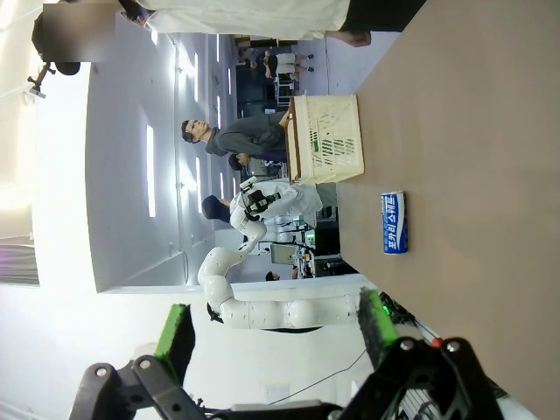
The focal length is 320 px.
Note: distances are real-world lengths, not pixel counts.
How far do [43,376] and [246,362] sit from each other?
213.4 centimetres

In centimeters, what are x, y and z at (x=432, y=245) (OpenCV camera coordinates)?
(28.3, 5.4, 53.1)

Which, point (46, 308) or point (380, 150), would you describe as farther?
point (46, 308)

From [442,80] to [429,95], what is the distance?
0.05 metres

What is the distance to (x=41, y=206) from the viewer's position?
2.06 metres

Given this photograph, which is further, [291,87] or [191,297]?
[291,87]

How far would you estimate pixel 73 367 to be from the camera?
213.0 centimetres

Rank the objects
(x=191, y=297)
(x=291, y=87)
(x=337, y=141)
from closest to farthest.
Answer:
(x=337, y=141), (x=191, y=297), (x=291, y=87)

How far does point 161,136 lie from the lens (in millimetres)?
3612

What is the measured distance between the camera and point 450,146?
445mm

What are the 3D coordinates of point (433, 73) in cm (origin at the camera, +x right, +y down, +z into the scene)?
(26.3, -24.5, 45.3)

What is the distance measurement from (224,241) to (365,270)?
4958mm

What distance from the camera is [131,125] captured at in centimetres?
284.9

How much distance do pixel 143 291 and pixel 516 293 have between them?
2.37 metres

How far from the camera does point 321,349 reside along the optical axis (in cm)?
215.5

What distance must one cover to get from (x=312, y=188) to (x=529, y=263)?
2.04 metres

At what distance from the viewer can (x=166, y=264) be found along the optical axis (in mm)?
3567

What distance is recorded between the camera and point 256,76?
6.34m

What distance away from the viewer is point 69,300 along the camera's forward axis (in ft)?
6.95

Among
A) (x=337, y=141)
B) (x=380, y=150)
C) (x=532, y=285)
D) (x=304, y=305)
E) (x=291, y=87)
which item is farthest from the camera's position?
(x=291, y=87)

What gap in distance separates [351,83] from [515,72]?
11.258 ft

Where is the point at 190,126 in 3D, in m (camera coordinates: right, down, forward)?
(-0.678, -0.680, 2.243)
